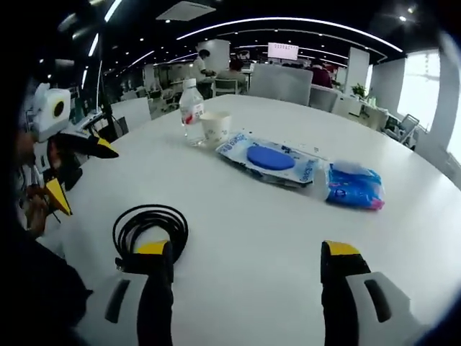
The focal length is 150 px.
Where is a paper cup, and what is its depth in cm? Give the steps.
Position in the image: (215, 122)
Edges: (203, 129), (229, 129)
Apparent span = 229 - 203 = 26 px
True span ≈ 6.2 cm
Depth = focal length * true span / apparent span = 150 * 6.2 / 26 = 35.8 cm
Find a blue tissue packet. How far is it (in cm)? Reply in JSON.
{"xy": [298, 176], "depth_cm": 27.8}
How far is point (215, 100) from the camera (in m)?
0.874
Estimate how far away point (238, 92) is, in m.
2.591
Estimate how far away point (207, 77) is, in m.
2.855
